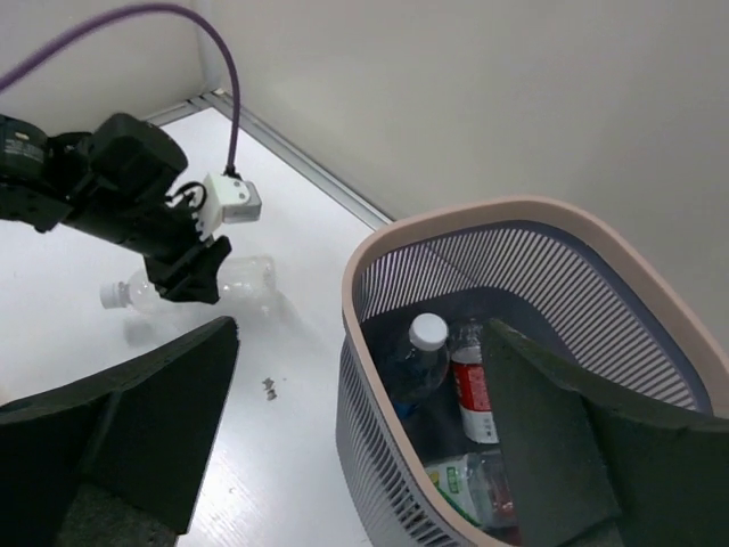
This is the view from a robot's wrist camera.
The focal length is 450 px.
From the point of view of a person staring straight into this camera, is the bin located at (532, 262) toward their left or right? Left
A person stands in front of the camera, facing it. Which of their hands, left or right, is nearer to the bin located at (532, 262)? Left
